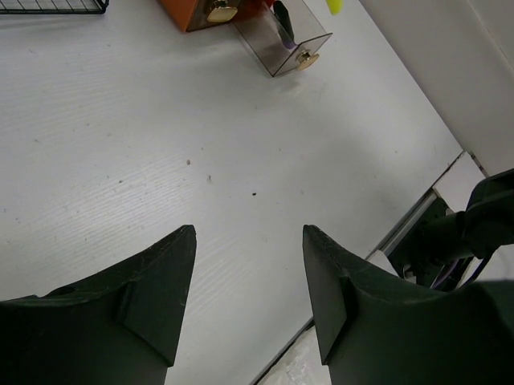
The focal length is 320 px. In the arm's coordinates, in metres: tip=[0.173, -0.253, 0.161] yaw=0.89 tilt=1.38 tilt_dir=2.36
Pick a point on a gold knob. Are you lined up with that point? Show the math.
Gold knob: pixel (222, 12)
Going straight down, the gripper lands at: (168, 286)
Error right in the image: about 0.011 m
Error up in the image: about 0.317 m
Image right, in the arm's axes = (cos(yaw), sin(yaw)) = (cos(0.89), sin(0.89)) = (0.629, 0.777)
Image up, in the arm's axes = (-sin(yaw), cos(yaw)) = (-0.777, 0.629)
Move = error right * image right + error up * image up = 0.011 * (0.629, 0.777) + 0.317 * (-0.777, 0.629) = (-0.239, 0.208) m
New position = tip + move = (0.173, -0.253) + (-0.239, 0.208) = (-0.066, -0.045) m
Distance to move = sqrt((-0.239)^2 + 0.208^2) = 0.317 m
Lined up (within 0.02 m)? 0.317 >= 0.02, so no
